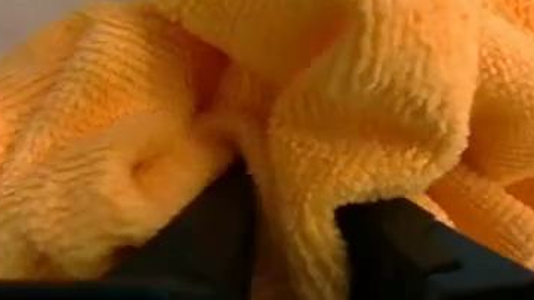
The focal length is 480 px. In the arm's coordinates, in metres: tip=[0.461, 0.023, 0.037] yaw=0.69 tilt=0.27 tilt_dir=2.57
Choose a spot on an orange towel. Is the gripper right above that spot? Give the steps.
Orange towel: pixel (360, 84)
Going straight down, the gripper lands at: (294, 178)
Error right in the image ≈ 0.009 m
Error up in the image ≈ 0.024 m
Image right, in the arm's axes = (cos(yaw), sin(yaw)) = (cos(0.69), sin(0.69)) = (0.771, 0.637)
Image up, in the arm's axes = (-sin(yaw), cos(yaw)) = (-0.637, 0.771)
Move = error right * image right + error up * image up = 0.009 * (0.771, 0.637) + 0.024 * (-0.637, 0.771) = (-0.008, 0.024) m
Goal = tip + move = (0.461, 0.023) + (-0.008, 0.024) = (0.453, 0.047) m
Length of the move = sqrt((-0.008)^2 + 0.024^2) = 0.025 m
Lined up (within 0.02 m)? 0.025 >= 0.02, so no
